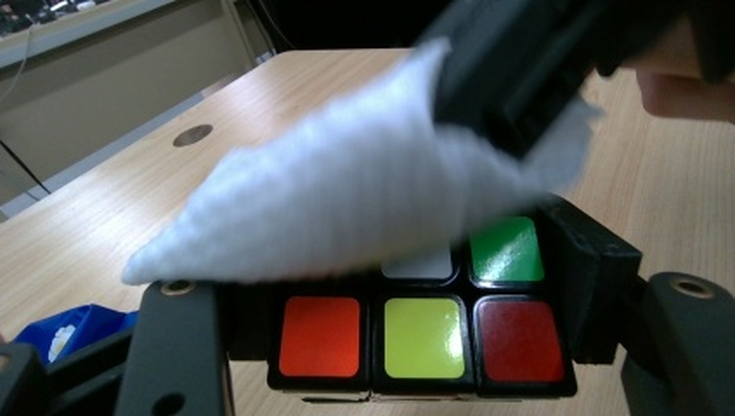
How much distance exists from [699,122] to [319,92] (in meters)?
0.354

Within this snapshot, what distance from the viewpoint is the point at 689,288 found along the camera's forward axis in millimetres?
66

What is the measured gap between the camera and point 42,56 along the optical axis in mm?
1214

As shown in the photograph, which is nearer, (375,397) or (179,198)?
(375,397)

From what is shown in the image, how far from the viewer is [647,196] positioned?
21.7 centimetres

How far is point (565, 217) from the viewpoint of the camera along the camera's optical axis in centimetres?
8.2

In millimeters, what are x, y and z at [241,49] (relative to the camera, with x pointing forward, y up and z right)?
(1772, 751, -592)

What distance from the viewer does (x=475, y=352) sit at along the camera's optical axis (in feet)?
0.243

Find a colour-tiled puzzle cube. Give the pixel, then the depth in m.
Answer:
[408, 333], 0.076 m

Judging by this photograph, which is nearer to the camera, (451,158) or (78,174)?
(451,158)

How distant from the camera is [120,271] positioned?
278 mm

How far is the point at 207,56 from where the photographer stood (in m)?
1.669

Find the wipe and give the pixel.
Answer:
(347,200)

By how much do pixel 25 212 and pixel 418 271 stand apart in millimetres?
485

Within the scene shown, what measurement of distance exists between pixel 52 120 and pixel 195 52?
60.5 centimetres

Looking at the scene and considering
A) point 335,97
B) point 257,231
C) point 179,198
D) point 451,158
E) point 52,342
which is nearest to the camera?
point 451,158

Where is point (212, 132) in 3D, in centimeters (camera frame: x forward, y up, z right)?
(43.9, 8.8, -18.1)

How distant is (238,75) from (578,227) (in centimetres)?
197.8

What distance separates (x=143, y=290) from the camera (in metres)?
0.255
